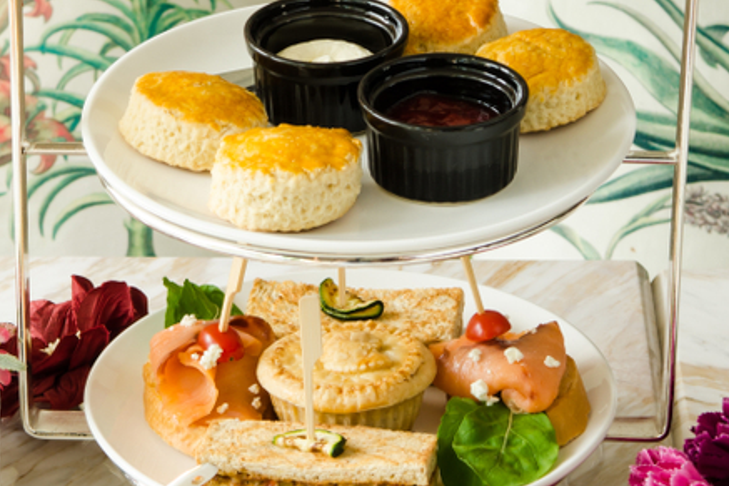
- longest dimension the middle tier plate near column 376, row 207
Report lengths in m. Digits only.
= 0.185
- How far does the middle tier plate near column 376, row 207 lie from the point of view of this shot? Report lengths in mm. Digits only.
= 924
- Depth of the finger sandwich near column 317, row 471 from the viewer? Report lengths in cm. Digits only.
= 90.8
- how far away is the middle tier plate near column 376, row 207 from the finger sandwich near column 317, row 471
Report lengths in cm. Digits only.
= 9.6
